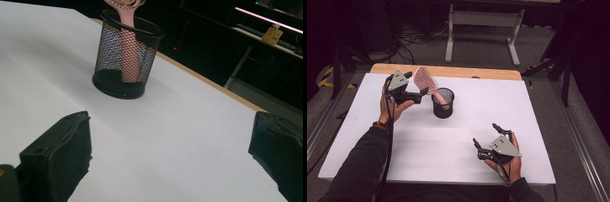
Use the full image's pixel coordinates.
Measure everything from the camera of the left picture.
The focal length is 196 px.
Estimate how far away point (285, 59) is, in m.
0.96
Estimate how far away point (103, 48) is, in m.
0.26
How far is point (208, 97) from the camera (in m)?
0.39
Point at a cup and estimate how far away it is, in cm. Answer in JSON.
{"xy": [111, 54], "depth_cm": 25.0}
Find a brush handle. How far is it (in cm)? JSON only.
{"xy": [124, 11], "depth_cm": 27.1}
